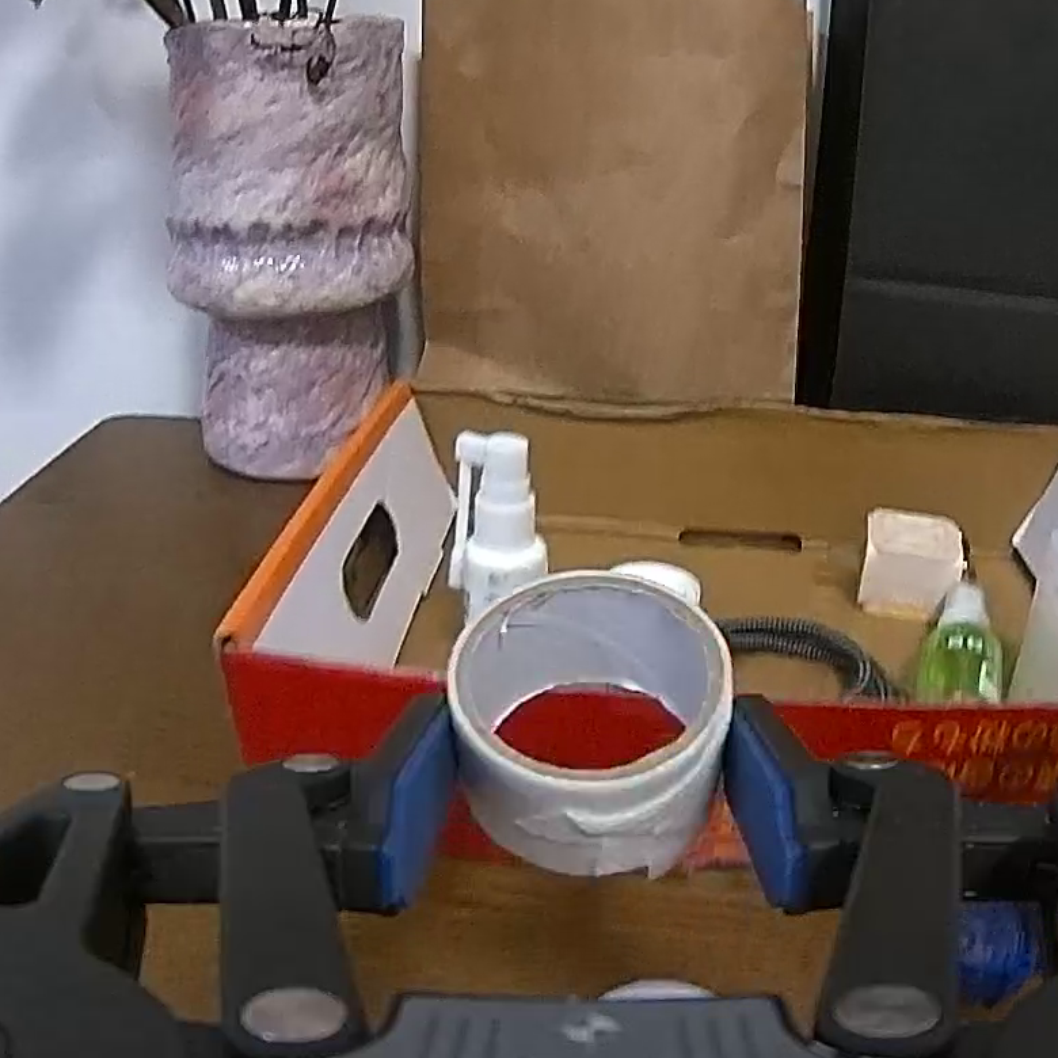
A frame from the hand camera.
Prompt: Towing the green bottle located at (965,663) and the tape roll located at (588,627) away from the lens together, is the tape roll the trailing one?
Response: Yes

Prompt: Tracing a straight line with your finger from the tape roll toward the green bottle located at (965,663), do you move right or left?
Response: Right

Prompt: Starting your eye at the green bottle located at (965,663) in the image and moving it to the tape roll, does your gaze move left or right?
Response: Left

